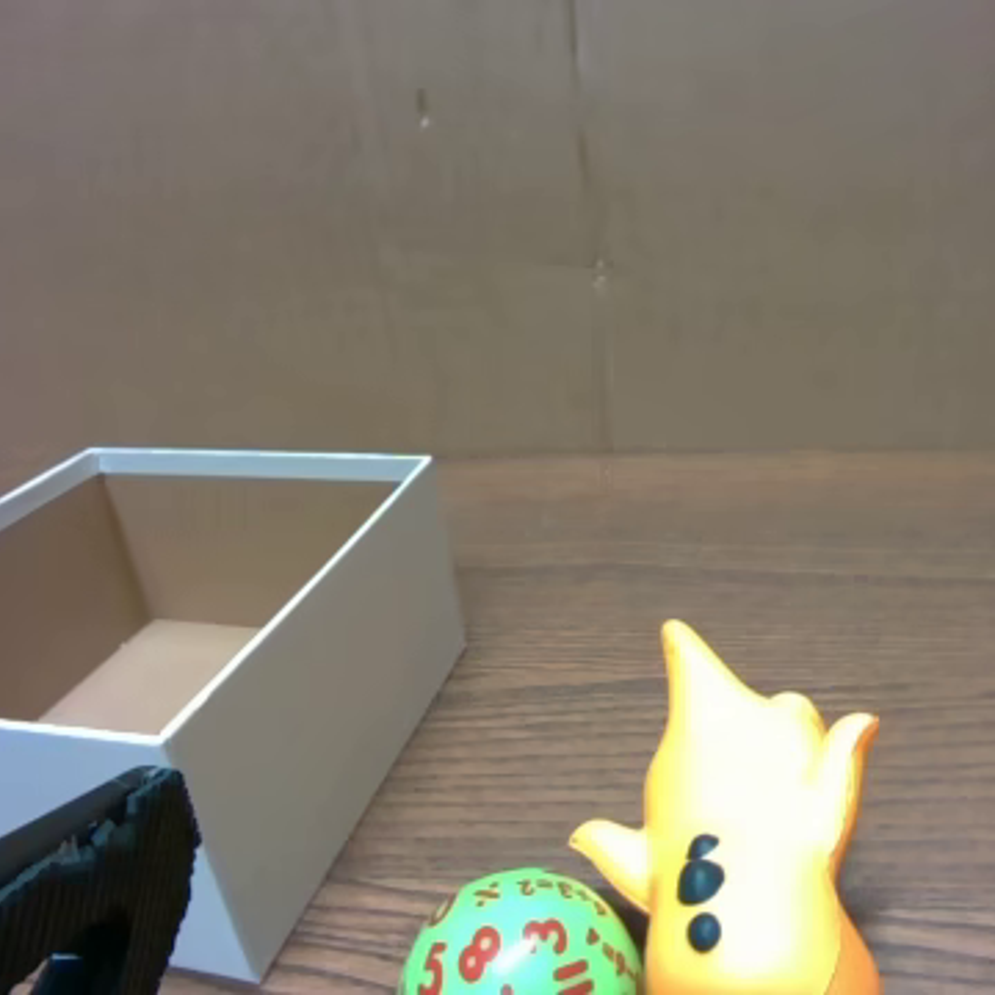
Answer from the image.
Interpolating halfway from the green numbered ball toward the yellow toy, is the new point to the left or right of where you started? Right.
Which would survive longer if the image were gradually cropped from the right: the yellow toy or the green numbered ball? The green numbered ball.
